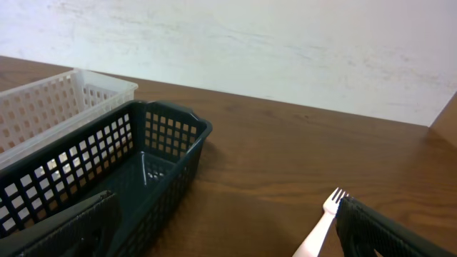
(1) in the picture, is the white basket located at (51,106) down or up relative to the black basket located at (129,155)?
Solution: Up.
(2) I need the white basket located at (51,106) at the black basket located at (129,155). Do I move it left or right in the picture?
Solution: Right.
